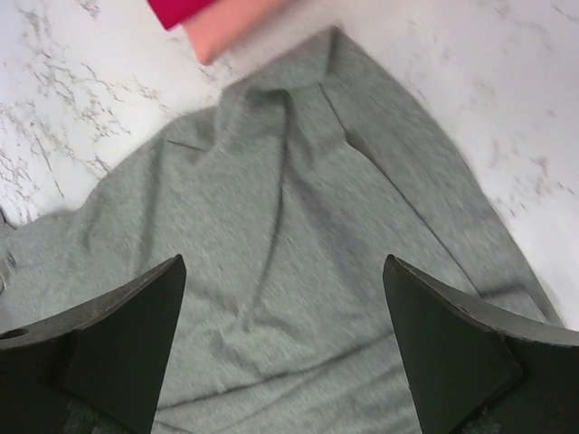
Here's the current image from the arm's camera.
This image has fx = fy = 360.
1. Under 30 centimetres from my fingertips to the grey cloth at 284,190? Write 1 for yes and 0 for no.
1
